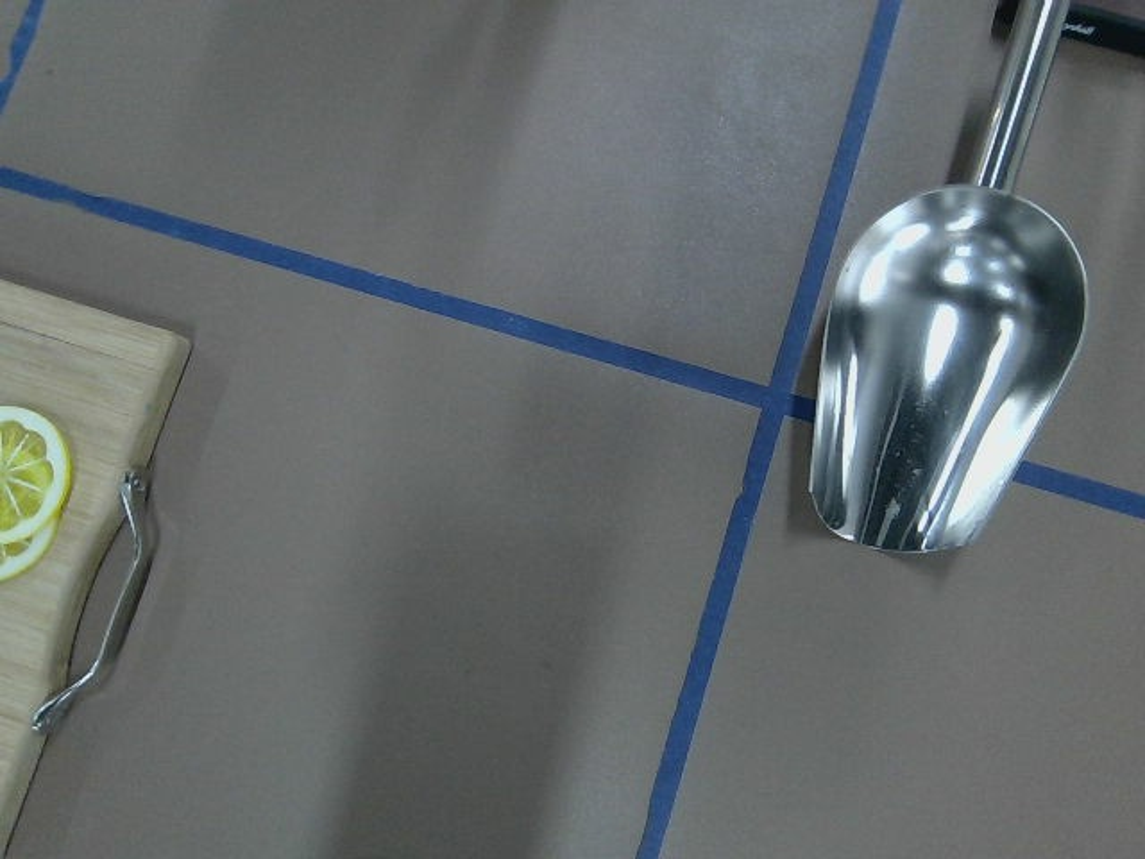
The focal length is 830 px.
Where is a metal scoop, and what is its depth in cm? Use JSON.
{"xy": [956, 321], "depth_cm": 32.3}
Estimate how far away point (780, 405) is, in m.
0.36
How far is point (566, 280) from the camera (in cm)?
37.3
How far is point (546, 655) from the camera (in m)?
0.35
